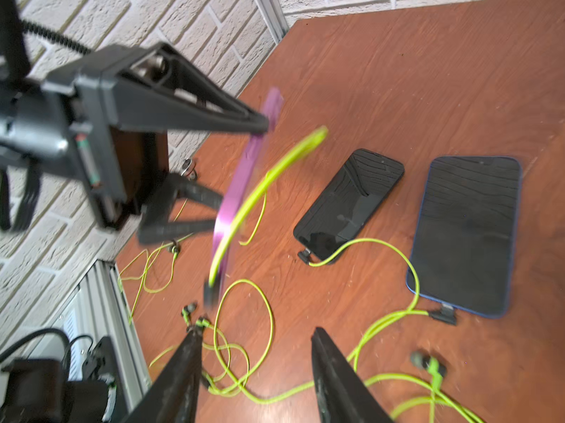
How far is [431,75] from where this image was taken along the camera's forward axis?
33.5cm

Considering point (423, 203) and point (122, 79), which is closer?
point (122, 79)

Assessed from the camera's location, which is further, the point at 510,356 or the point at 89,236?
the point at 89,236

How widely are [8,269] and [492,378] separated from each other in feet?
2.46

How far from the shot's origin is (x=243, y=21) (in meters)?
0.56

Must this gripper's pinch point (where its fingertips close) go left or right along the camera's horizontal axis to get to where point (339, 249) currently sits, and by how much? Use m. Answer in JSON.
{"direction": "right", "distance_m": 0.069}

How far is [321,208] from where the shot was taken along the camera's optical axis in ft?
1.05

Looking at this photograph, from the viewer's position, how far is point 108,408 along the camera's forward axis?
1.042 feet

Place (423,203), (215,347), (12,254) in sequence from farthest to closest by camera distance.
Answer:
(12,254), (215,347), (423,203)

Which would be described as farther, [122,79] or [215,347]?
[215,347]

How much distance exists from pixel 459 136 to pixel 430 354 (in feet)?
0.71

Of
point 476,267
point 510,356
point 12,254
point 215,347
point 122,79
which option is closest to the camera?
point 122,79

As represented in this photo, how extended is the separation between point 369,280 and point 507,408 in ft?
0.39

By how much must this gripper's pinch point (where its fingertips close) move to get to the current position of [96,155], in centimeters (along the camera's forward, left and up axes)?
(2.0, 8.9, 7.7)

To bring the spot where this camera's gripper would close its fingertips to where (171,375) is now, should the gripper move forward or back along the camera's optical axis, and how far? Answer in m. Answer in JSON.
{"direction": "back", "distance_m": 0.034}

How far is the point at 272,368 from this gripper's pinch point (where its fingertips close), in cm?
20.7

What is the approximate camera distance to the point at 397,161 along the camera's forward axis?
29.9cm

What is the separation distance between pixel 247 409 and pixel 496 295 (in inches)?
10.18

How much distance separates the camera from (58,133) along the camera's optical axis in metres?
0.11

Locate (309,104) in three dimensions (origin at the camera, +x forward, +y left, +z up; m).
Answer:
(0.419, -0.044, 0.174)

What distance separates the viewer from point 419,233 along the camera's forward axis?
26.0 cm

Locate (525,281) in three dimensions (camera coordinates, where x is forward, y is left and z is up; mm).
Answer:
(218, -196, -53)

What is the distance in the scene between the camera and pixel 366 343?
243mm

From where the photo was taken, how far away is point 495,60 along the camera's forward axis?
30.5 cm

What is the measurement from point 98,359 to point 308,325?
37.1cm

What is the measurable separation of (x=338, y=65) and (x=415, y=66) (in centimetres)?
12.6

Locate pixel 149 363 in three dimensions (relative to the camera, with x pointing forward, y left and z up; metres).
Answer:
(0.343, 0.203, -0.216)
